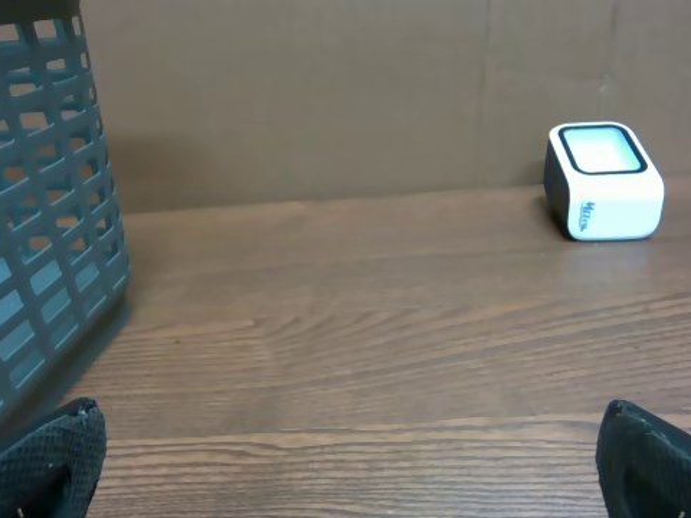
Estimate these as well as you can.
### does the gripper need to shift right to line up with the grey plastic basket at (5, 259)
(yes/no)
no

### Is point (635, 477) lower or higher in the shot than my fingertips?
lower

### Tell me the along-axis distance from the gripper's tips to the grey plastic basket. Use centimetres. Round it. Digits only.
16

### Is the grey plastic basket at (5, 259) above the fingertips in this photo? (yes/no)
yes

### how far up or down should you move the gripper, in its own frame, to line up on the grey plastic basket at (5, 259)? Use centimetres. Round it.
down: 4

